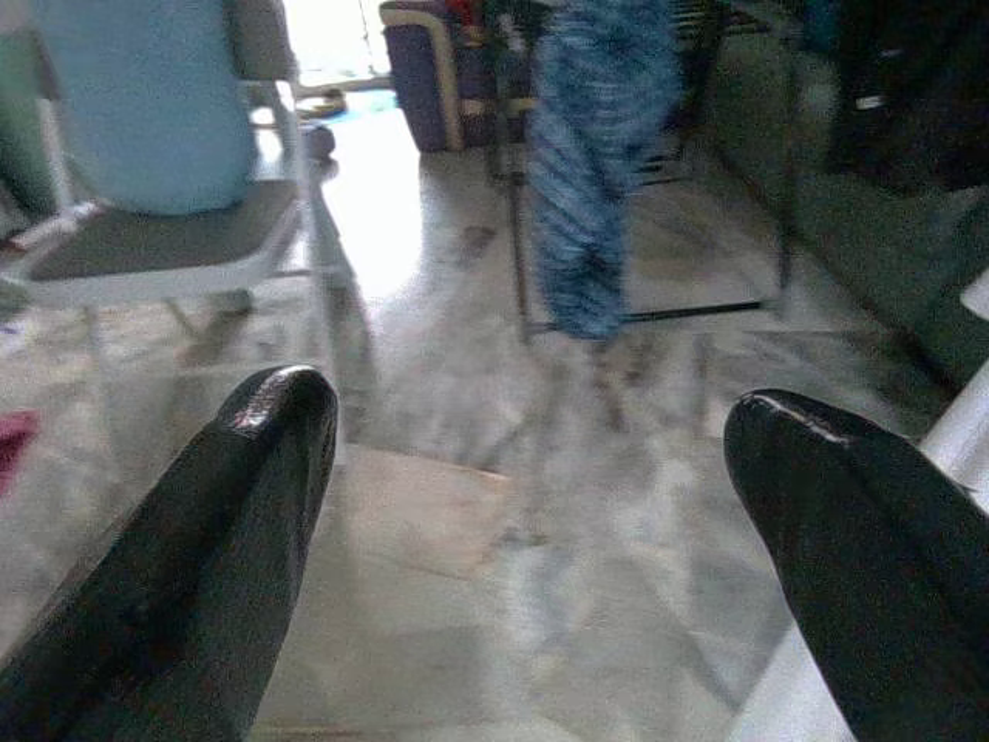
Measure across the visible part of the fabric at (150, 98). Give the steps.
Real size: about 25.1 cm
Edge pixels: (66, 117), (236, 80)
Size in the image = sqrt((236 - 66)^2 + (117 - 80)^2) = 174 px
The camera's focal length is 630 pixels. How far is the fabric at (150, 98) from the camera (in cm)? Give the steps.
Depth = focal length * real size / size in the image = 630 * 25.1 / 174 = 90.9 cm
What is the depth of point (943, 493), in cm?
6.5
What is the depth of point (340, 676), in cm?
78.9
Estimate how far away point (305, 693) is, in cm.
77.6
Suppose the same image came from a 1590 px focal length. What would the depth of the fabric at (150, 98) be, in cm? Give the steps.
Depth = focal length * real size / size in the image = 1590 * 25.1 / 174 = 229.4 cm
